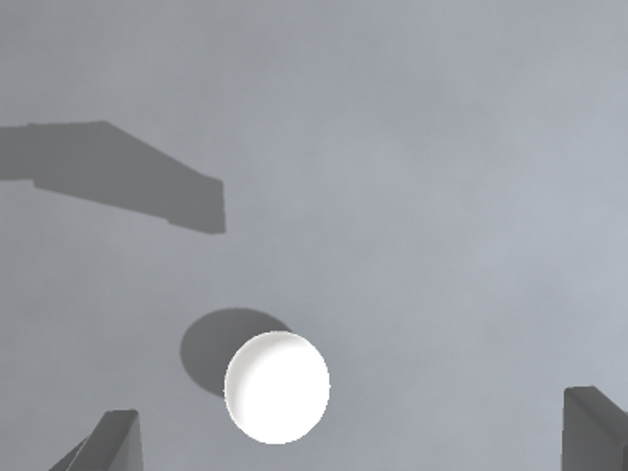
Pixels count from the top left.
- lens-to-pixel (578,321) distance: 0.24 m.
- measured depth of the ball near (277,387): 0.19 m.
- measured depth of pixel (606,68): 0.21 m.
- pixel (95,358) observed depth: 0.23 m.
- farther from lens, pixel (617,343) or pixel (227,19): Pixel (617,343).
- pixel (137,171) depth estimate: 0.21 m.
